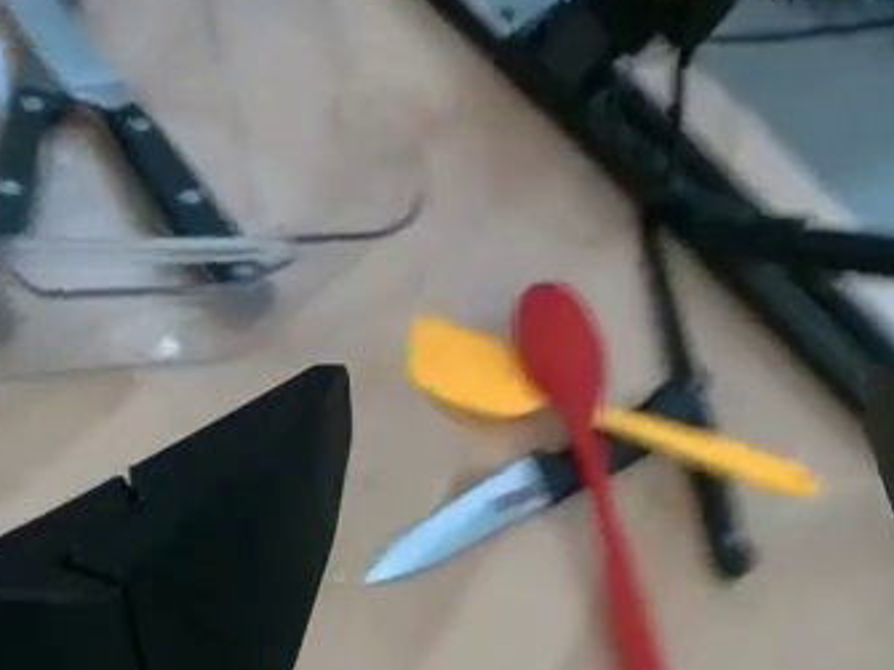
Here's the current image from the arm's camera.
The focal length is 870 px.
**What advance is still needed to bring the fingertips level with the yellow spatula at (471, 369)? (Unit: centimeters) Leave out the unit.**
23.9

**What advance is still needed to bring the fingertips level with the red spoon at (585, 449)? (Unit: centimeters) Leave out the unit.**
22.3

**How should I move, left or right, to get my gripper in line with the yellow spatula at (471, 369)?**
left

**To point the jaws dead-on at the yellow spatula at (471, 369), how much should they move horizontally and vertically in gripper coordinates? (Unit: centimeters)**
3.3 to the left, 12.7 down

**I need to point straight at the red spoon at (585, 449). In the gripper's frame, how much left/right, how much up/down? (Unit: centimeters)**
1.6 to the right, 15.7 down

